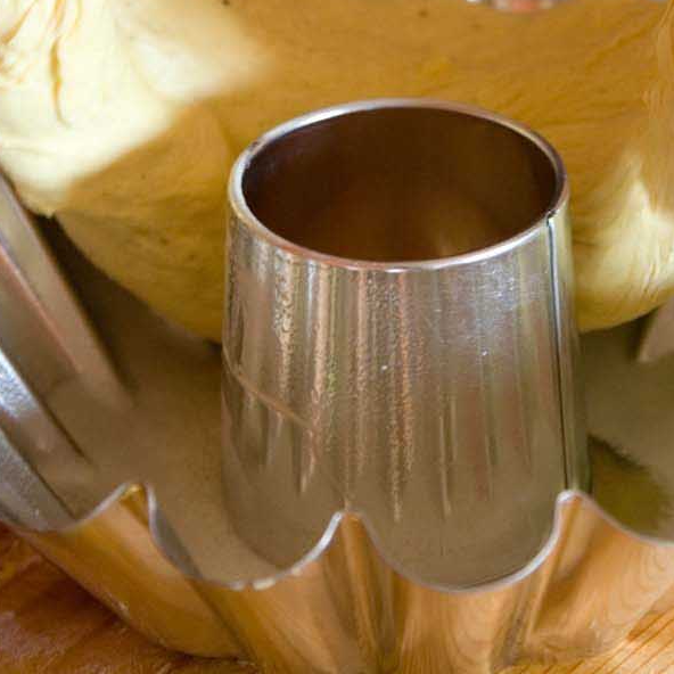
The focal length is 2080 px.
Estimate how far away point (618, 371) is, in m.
0.51
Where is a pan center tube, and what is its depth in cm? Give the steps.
Location: (401, 339)
Opposite edges: (387, 101), (418, 578)
Size in pixels = √((418 − 387)² + (578 − 101)²) = 478 px
True size ≈ 10.0 cm
Depth = focal length × true size ÷ size in pixels = 2080 × 10.0 ÷ 478 = 43.5 cm
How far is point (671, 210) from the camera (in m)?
0.46
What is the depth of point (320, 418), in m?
0.43
